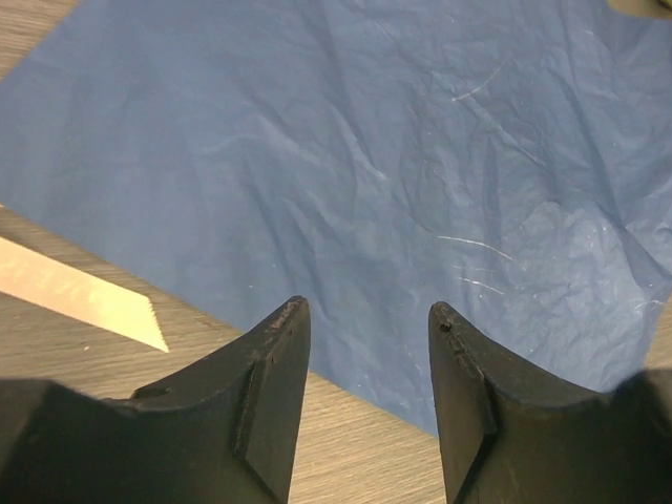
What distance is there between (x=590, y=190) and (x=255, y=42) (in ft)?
1.077

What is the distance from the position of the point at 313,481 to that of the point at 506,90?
14.80 inches

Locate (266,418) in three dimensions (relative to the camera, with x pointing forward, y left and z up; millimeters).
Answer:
(90, 14, -33)

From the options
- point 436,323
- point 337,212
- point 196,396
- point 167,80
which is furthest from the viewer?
point 337,212

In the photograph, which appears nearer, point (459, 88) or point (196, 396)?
point (196, 396)

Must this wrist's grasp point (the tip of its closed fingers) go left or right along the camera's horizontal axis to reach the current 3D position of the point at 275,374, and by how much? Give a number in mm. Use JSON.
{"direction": "left", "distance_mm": 23}

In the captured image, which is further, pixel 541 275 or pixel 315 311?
pixel 541 275

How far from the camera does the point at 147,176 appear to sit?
0.930 ft

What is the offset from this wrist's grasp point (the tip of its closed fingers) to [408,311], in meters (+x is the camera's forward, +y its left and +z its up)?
(0.205, -0.047, -0.028)

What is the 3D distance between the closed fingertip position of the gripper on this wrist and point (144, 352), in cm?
18.0

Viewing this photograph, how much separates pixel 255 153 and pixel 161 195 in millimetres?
67

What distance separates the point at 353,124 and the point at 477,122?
0.127m

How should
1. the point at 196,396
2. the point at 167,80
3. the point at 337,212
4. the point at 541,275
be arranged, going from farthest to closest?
1. the point at 541,275
2. the point at 337,212
3. the point at 167,80
4. the point at 196,396

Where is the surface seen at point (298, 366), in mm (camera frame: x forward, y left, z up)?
(127, 10, -32)

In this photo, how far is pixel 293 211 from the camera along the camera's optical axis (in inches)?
12.58

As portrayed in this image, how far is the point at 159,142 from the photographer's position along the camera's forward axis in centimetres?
28.9

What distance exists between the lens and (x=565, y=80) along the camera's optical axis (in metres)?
0.455

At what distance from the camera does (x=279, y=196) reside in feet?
1.038

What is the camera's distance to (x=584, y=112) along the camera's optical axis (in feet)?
1.474

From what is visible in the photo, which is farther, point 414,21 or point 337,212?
point 414,21

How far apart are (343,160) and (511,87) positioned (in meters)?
0.205

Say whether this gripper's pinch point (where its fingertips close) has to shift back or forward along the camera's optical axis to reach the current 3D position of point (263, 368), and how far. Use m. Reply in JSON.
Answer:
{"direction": "back", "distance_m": 0.059}

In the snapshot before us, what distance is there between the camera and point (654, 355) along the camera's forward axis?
0.483 m

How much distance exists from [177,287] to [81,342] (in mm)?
58

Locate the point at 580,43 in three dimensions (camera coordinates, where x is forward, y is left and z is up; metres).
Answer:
(0.470, -0.266, 0.227)

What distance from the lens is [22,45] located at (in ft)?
0.879

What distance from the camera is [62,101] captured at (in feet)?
0.889
